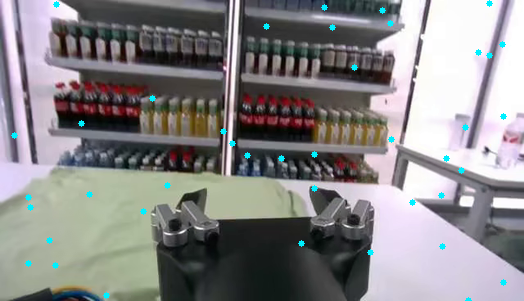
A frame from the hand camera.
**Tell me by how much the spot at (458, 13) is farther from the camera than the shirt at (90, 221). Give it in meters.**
Approximately 1.58 m

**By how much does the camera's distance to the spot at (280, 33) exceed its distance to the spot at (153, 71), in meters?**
Approximately 0.28 m

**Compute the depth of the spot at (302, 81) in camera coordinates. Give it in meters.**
Approximately 1.52 m

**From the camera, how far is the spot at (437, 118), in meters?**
Approximately 2.25 m

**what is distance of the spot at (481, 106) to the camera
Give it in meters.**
Approximately 2.21 m

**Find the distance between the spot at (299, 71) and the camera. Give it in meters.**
Approximately 1.52 m

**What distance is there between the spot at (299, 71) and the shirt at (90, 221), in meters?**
Approximately 1.30 m

